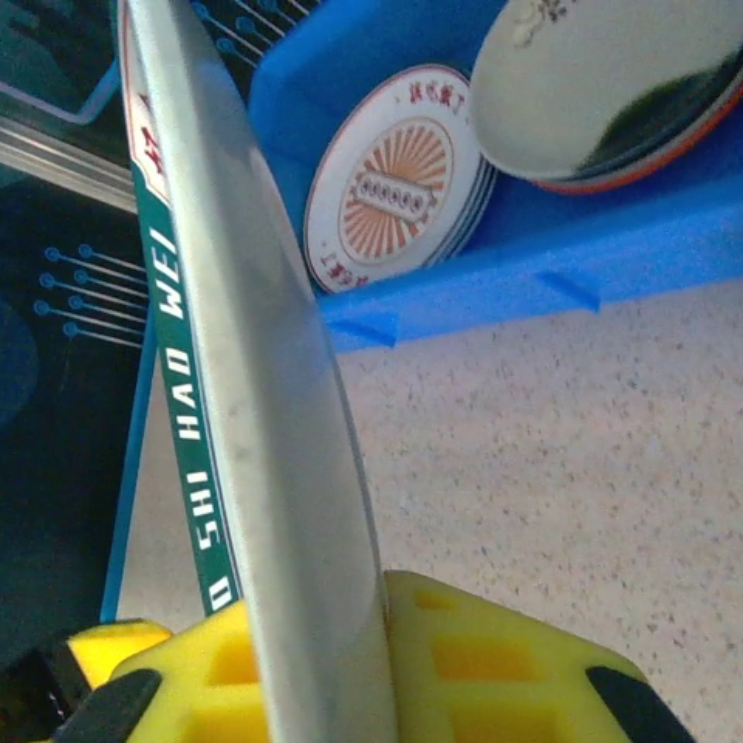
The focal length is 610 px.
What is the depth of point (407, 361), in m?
0.426
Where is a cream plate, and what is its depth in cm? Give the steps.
Location: (609, 78)
Opposite edges: (469, 96), (740, 96)
Span in the image = 740 − 469 = 271 px
True span ≈ 14.8 cm
Distance from the camera = focal length × true span / span in the image = 610 × 14.8 / 271 = 33.3 cm
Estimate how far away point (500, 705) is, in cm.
5.8
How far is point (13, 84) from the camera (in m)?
0.669
